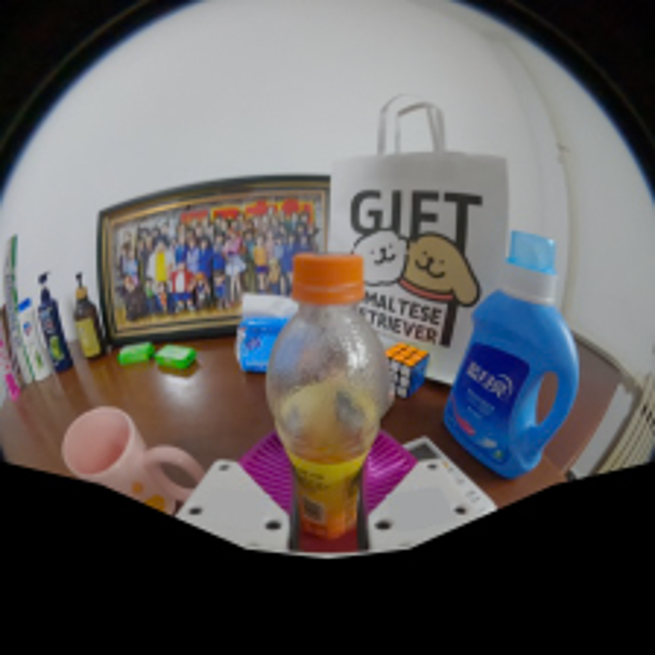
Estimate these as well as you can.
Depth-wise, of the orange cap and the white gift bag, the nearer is the orange cap.
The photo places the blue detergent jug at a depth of 186 mm.
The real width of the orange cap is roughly 16 mm.
